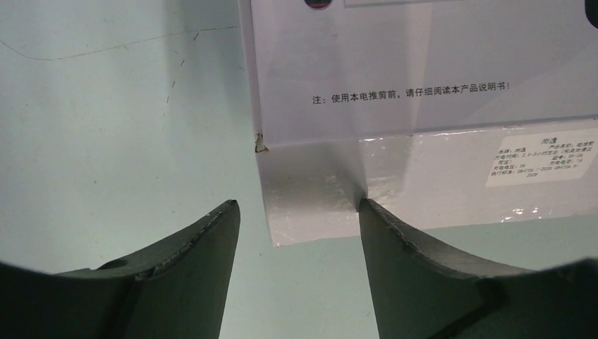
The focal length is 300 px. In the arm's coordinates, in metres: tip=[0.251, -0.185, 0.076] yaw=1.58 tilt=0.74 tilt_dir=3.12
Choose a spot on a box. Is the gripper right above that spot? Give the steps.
Box: pixel (424, 99)
Going straight down, the gripper lands at: (297, 208)
Offset right in the image: about 0.053 m
Offset up in the image: about 0.051 m
Image right, in the arm's axes = (cos(yaw), sin(yaw)) = (cos(1.58), sin(1.58)) = (-0.009, 1.000)
Image up, in the arm's axes = (-sin(yaw), cos(yaw)) = (-1.000, -0.009)
Move = offset right * image right + offset up * image up = 0.053 * (-0.009, 1.000) + 0.051 * (-1.000, -0.009) = (-0.051, 0.053) m
Target = tip + move = (0.251, -0.185) + (-0.051, 0.053) = (0.200, -0.132) m
Distance to move = sqrt((-0.051)^2 + 0.053^2) = 0.074 m
Lined up (within 0.02 m)? 0.074 >= 0.02, so no
